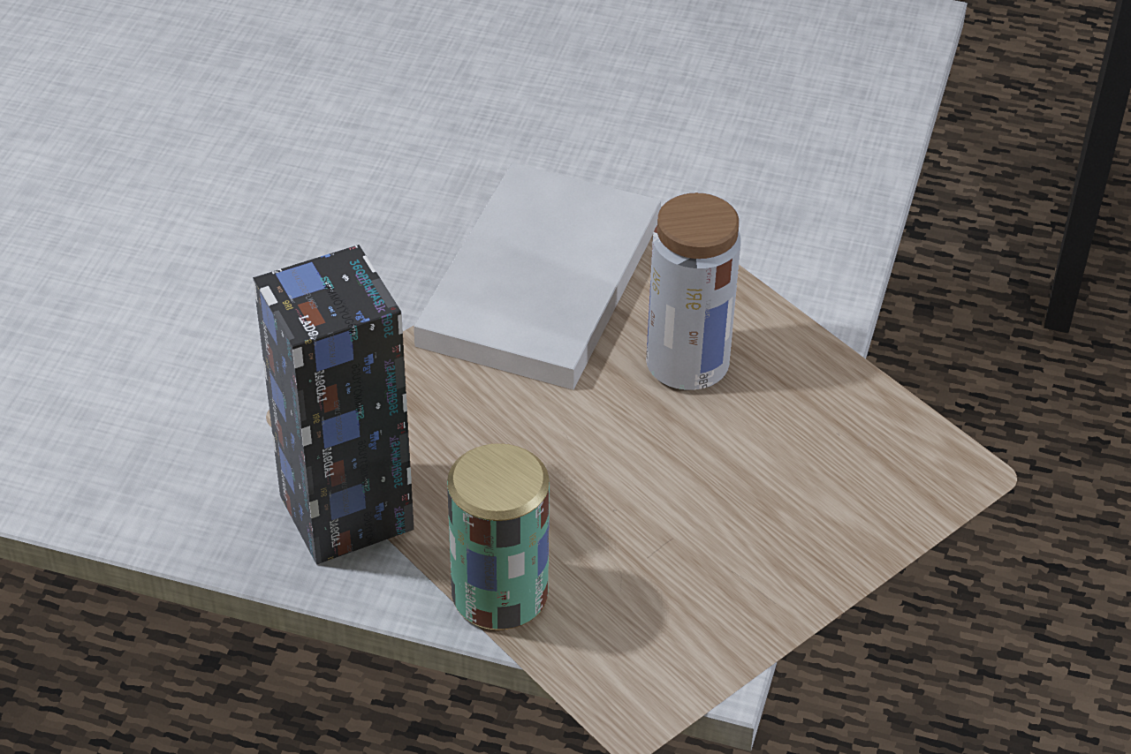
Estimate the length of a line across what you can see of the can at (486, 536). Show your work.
True size ~ 6.4 cm
Opposite edges: (450, 536), (548, 536)
Size in the image = 548 - 450 = 98 px
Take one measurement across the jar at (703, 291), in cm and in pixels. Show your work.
True size ~ 6.2 cm
Opposite edges: (650, 288), (735, 294)
Size in the image = sqrt((735 - 650)**2 + (294 - 288)**2) = 85 px
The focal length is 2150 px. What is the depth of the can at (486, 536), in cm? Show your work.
Depth = focal length * true size / size in the image = 2150 * 6.4 / 98 = 140.4 cm
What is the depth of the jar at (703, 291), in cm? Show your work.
Depth = focal length * true size / size in the image = 2150 * 6.2 / 85 = 156.8 cm
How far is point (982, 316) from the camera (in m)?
3.007
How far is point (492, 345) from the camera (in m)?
1.610
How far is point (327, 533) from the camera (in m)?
1.472
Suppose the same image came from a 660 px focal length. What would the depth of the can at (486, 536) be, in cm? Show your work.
Depth = focal length * true size / size in the image = 660 * 6.4 / 98 = 43.1 cm
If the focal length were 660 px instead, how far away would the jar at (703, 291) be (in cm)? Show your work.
Depth = focal length * true size / size in the image = 660 * 6.2 / 85 = 48.1 cm
